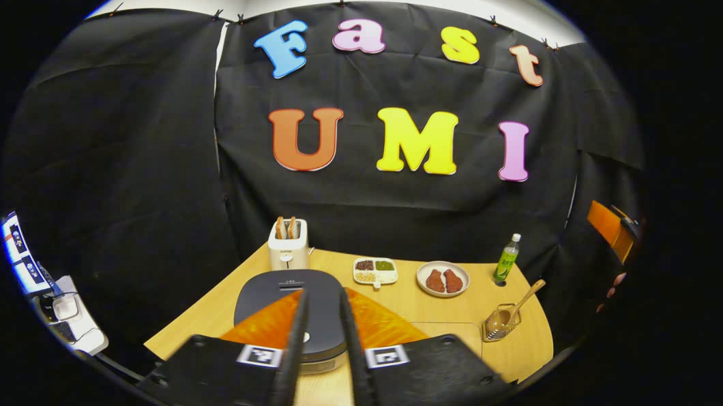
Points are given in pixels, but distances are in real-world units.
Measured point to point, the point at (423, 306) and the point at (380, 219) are 45.8 centimetres apart.
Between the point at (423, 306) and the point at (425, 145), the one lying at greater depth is the point at (425, 145).
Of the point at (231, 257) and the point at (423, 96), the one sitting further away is the point at (231, 257).
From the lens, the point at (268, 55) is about 70.3 centimetres away.
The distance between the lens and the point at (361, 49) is 68.5 centimetres.
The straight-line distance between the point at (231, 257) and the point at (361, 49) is 130.5 centimetres.
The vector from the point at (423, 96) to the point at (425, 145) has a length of 22.8 centimetres.
